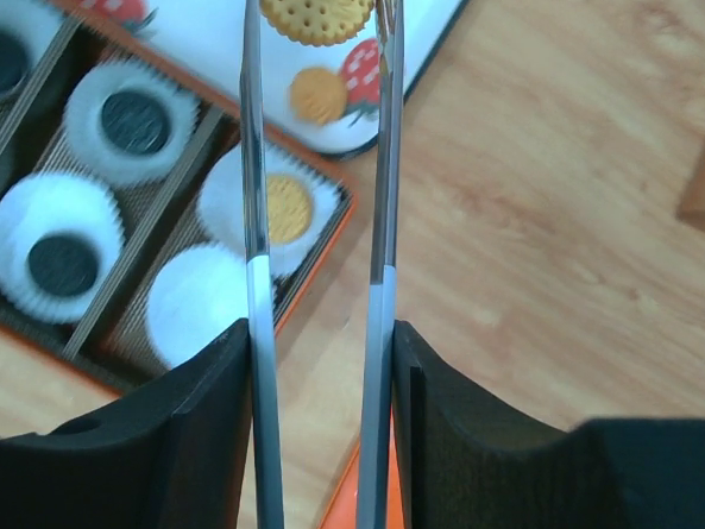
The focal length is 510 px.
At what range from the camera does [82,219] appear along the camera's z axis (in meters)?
0.352

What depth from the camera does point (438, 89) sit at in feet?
1.232

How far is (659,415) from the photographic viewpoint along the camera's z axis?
40.6cm

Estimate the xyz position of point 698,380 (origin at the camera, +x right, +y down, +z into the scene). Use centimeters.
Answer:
(27.4, 9.2, 40.6)

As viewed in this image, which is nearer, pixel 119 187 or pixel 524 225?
pixel 119 187

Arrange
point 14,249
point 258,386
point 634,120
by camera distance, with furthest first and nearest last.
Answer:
point 634,120 → point 14,249 → point 258,386

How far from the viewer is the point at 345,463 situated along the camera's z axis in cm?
39.2

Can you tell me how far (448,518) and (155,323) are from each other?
0.328 meters

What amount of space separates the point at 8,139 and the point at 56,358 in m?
0.141

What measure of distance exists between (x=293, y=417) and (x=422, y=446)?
30.7cm

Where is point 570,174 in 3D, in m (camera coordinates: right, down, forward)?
(0.164, -0.068, 0.387)

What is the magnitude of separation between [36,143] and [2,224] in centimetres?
5.9

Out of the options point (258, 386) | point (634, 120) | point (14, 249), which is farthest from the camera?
point (634, 120)

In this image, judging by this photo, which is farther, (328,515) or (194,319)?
(328,515)

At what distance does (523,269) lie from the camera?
0.390m

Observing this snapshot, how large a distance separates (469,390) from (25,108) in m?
0.339

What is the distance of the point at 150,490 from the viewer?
0.069 meters

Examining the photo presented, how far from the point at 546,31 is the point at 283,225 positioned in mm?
241

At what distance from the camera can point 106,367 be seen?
34.0 centimetres

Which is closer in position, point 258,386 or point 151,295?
point 258,386

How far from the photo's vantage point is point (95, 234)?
35.4 cm

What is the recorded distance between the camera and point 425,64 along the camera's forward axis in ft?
1.170

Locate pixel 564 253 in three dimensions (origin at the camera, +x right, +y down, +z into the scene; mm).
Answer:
(161, -8, 391)
